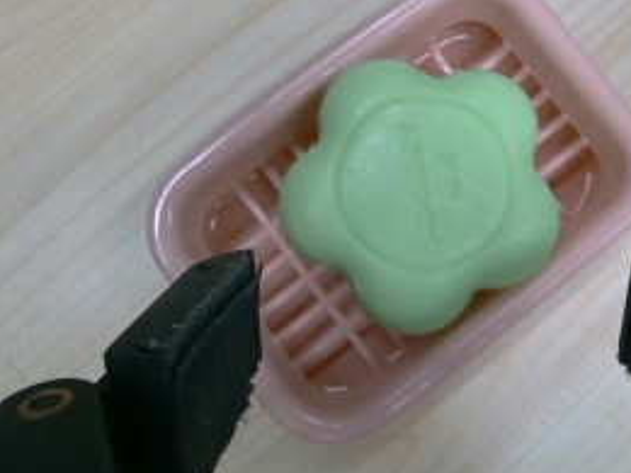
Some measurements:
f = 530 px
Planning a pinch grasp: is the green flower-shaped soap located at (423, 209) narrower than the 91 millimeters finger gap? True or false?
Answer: True.
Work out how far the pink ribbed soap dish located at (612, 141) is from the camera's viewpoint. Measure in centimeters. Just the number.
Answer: 14.2
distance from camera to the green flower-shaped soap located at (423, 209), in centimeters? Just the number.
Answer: 11.6
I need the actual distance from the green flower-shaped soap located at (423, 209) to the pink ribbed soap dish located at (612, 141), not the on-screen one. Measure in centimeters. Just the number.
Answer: 6.2
